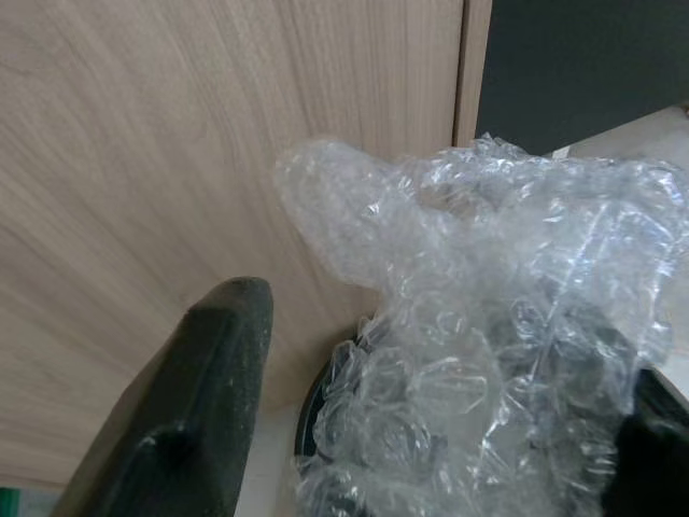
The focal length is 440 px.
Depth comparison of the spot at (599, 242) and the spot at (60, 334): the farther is the spot at (60, 334).
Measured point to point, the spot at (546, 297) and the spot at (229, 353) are 0.055 m apart.
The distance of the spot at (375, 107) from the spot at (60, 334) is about 0.313 m.
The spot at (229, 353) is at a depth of 0.067 m.
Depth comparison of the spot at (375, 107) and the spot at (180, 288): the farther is the spot at (180, 288).
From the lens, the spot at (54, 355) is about 0.378 m away.
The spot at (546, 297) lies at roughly 0.077 m from the camera.
